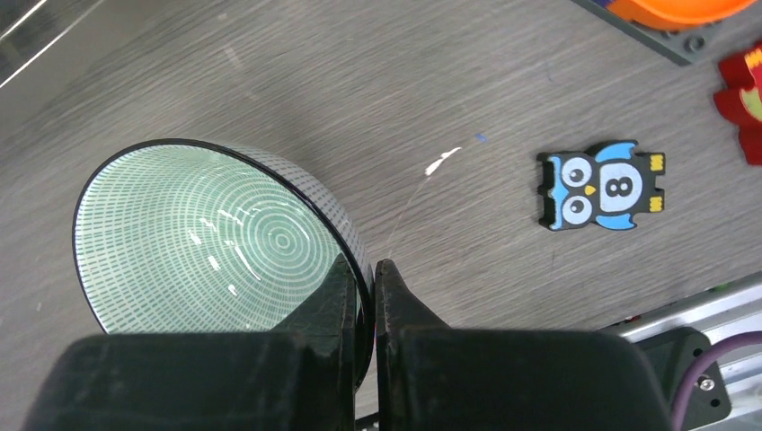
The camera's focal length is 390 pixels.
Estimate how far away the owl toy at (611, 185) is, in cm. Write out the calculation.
Actual size ≈ 6.5 cm
Edges: (541, 185), (655, 185)
Size in the image = 655 - 541 = 114 px
Depth = focal length * actual size / size in the image = 390 * 6.5 / 114 = 22.2 cm
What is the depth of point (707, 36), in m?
0.22
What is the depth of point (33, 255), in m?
0.28
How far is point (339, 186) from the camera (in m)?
0.26
